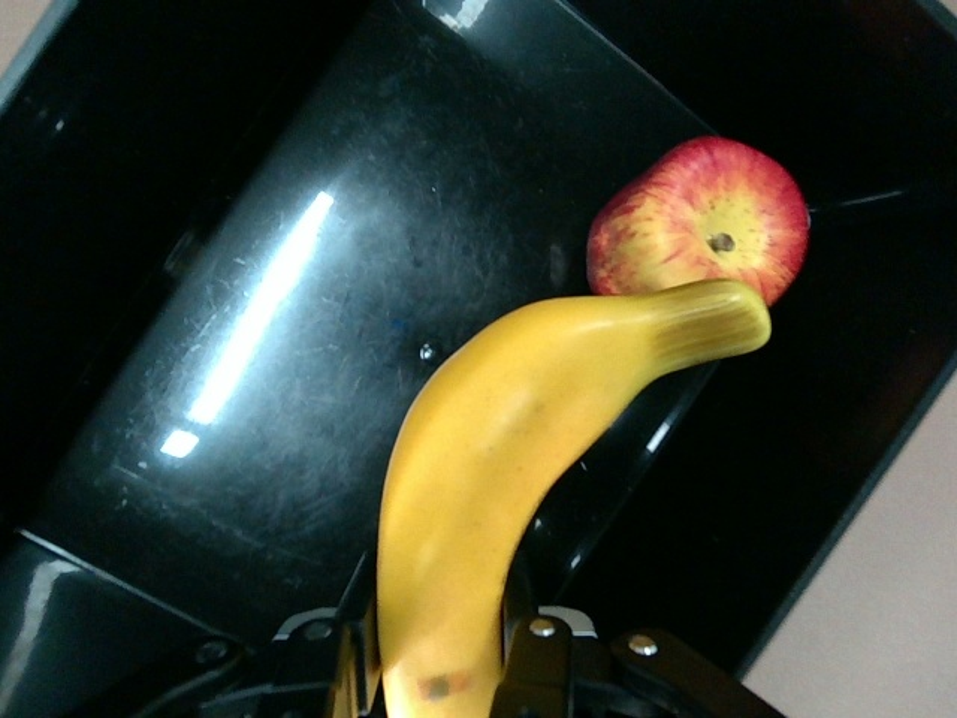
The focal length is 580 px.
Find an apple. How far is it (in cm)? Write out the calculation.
Position in the image: (700, 216)
Edges: (602, 211), (809, 224)
Span in the image = sqrt((809 - 602)**2 + (224 - 211)**2) = 207 px
Actual span ~ 7.1 cm
Depth = focal length * actual span / span in the image = 580 * 7.1 / 207 = 19.9 cm
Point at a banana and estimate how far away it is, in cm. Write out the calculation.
Position in the image: (510, 495)
Edges: (379, 654), (647, 293)
Span in the image = sqrt((647 - 379)**2 + (654 - 293)**2) = 450 px
Actual span ~ 10.4 cm
Depth = focal length * actual span / span in the image = 580 * 10.4 / 450 = 13.4 cm
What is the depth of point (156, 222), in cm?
21.1
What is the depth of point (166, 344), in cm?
23.4
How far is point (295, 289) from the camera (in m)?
0.238
